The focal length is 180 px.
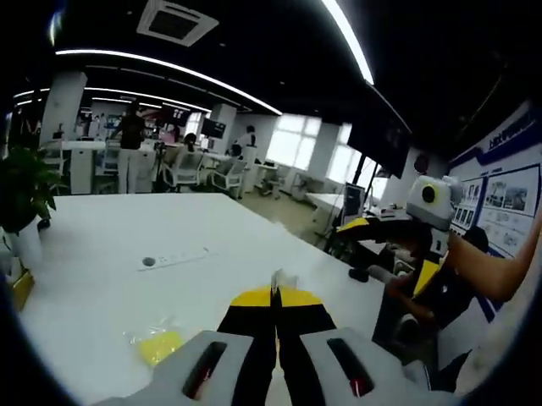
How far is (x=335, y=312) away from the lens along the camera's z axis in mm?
438

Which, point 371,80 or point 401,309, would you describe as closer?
point 401,309

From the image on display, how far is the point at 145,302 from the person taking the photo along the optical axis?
0.281 m

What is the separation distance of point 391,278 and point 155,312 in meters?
1.315

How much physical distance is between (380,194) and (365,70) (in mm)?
3260

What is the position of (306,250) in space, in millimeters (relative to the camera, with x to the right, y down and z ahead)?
(148, 218, 793)

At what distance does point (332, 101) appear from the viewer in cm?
388.1

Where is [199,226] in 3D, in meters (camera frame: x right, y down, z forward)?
(-0.322, 0.099, 0.718)

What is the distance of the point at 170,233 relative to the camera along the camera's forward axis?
0.585 meters

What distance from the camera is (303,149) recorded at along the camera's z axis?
5.339 m

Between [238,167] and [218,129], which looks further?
[218,129]

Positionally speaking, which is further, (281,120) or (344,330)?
(281,120)

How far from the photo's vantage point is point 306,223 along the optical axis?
3.646m

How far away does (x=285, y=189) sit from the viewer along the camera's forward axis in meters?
5.449

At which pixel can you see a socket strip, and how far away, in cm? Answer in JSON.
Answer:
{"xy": [173, 257], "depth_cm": 47.4}

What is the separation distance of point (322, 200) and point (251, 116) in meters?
5.380

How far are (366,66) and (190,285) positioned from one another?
8.280ft

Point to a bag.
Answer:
(158, 345)

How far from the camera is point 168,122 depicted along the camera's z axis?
2.603 m
